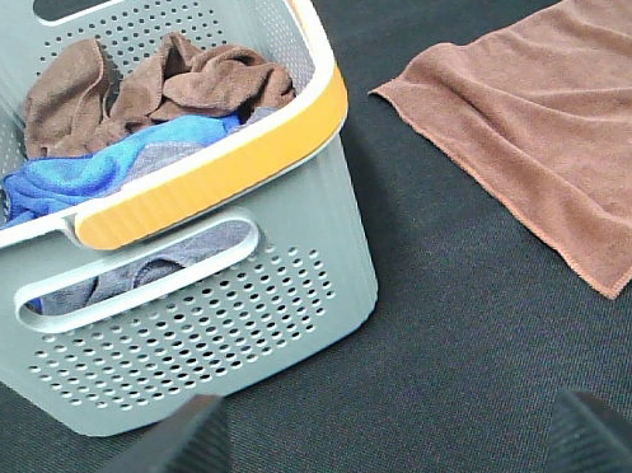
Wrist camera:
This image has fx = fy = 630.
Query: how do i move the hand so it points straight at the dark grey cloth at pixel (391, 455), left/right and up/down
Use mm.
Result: Right 6mm, then down 167mm
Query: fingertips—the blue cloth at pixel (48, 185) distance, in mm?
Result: ~441mm
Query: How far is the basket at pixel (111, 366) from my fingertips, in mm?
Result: ~297mm
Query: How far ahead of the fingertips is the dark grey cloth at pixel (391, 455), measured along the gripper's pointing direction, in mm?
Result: ~216mm
